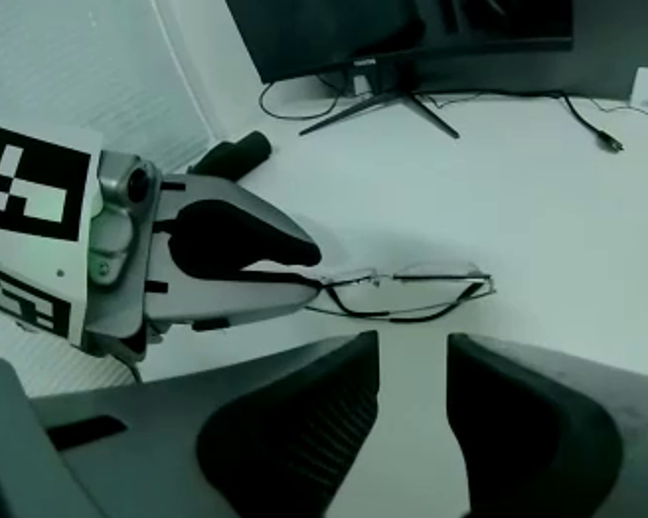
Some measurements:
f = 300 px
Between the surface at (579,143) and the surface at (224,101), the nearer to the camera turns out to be the surface at (579,143).
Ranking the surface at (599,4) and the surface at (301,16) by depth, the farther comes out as the surface at (301,16).
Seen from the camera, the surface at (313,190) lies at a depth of 401 millimeters.
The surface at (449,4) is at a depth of 264 millimeters.
